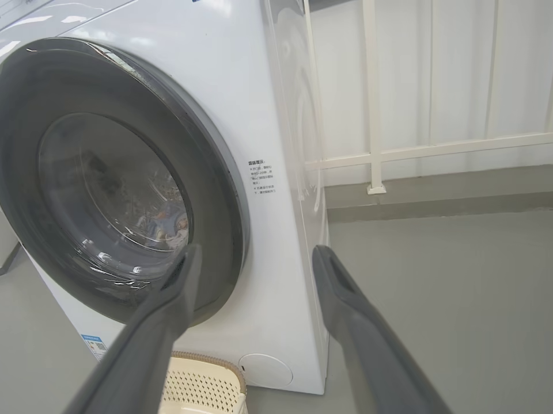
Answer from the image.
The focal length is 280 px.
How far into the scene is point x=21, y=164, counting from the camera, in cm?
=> Its depth is about 42.9 cm.
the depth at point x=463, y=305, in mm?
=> Approximately 717 mm.
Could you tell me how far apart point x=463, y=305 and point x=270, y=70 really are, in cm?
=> My estimate is 73.0 cm.
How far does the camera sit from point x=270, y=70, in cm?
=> Point x=270, y=70 sits about 32.0 cm away.
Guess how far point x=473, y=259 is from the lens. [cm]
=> That's 87.5 cm.
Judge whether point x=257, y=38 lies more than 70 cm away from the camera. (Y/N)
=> N
